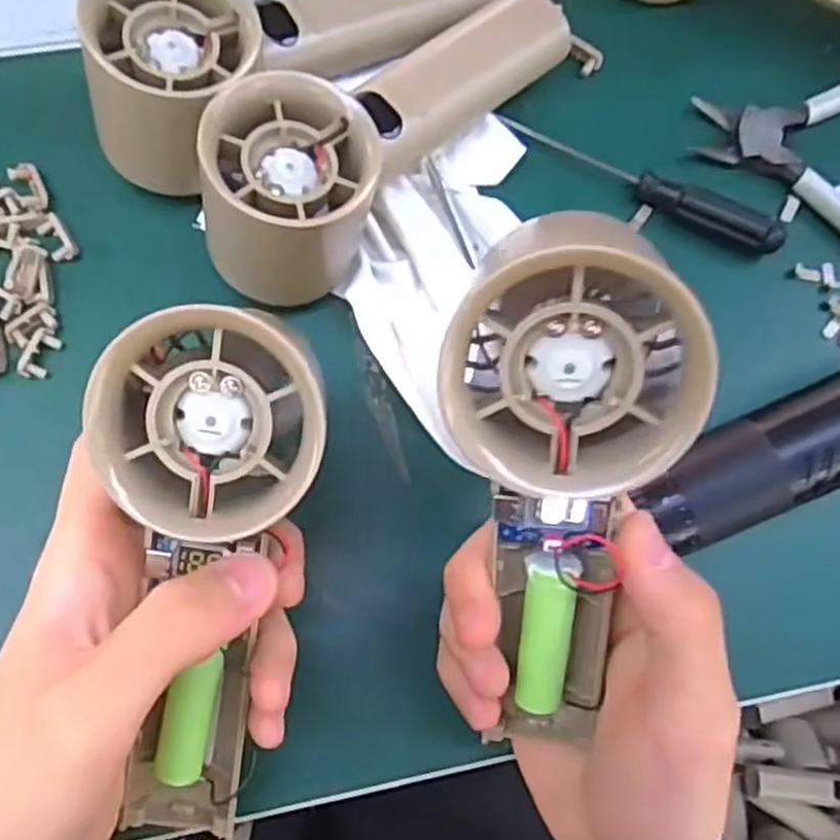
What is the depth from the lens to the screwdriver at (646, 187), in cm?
30.9
